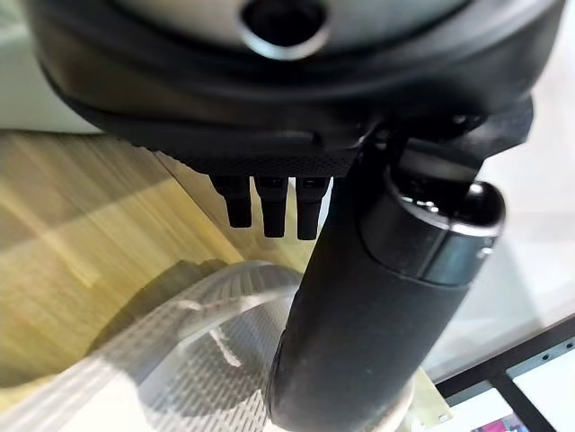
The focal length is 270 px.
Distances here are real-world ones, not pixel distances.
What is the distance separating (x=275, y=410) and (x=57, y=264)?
84 millimetres

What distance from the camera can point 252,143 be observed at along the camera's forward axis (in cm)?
5.5

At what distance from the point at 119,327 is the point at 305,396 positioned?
7.2 centimetres

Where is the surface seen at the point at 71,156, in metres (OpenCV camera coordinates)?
(-0.088, -0.027, 0.104)

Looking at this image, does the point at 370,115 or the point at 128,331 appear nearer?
the point at 370,115

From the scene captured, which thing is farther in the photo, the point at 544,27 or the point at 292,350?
the point at 292,350

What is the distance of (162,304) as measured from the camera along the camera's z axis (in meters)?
0.115

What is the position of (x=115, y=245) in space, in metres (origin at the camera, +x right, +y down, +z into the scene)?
(-0.073, 0.007, 0.107)

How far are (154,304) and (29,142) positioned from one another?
0.074m

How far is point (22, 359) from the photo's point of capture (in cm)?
7.0

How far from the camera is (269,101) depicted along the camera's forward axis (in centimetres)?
4.6

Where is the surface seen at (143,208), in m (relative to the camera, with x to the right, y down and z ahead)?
(-0.073, -0.009, 0.127)

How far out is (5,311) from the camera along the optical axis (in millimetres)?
70

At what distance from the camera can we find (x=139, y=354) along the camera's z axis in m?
0.103

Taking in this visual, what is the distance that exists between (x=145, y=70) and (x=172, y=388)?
0.113 meters

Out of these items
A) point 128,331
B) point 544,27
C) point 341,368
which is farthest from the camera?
point 128,331

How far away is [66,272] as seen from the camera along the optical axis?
3.45 inches

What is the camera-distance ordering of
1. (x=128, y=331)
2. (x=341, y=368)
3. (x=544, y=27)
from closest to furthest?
(x=544, y=27)
(x=341, y=368)
(x=128, y=331)

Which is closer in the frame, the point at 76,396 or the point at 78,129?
the point at 76,396

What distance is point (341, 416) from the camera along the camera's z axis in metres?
0.079

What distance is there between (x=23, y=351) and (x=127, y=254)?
0.046 metres

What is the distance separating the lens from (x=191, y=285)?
131mm
